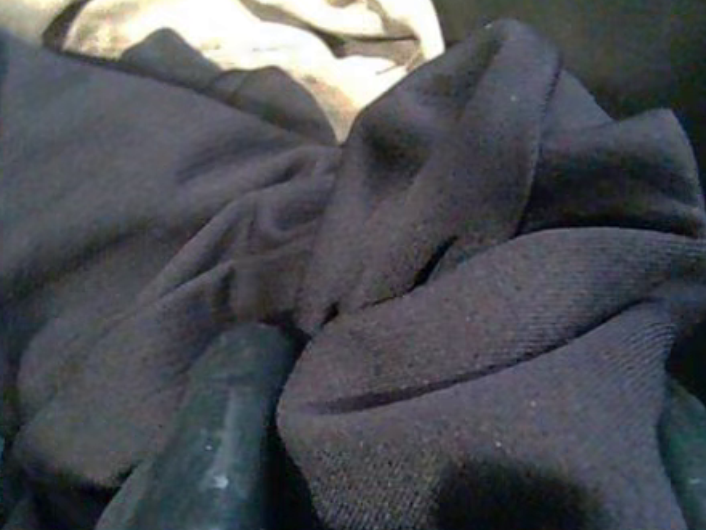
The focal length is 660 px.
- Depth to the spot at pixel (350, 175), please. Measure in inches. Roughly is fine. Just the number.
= 4
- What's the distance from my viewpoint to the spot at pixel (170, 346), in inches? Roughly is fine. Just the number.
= 4
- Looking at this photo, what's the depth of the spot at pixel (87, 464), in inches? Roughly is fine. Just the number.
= 4
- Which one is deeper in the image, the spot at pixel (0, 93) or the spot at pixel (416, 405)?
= spot at pixel (0, 93)
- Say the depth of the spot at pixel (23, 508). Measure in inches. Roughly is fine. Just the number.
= 4
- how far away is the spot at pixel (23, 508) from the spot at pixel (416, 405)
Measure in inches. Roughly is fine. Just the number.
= 3
